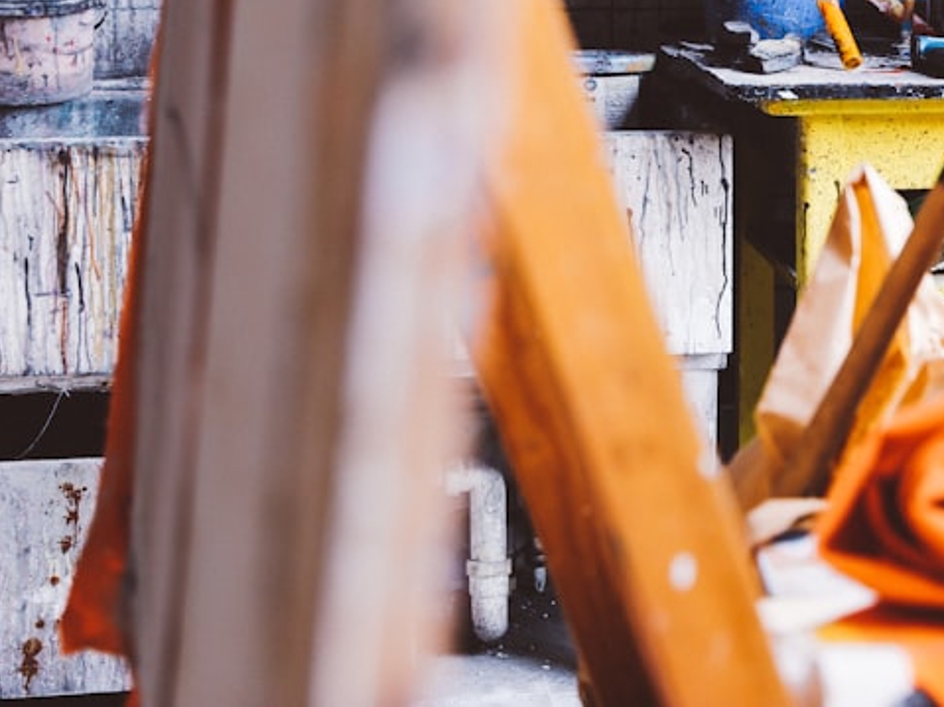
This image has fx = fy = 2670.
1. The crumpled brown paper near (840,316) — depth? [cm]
~308.5 cm
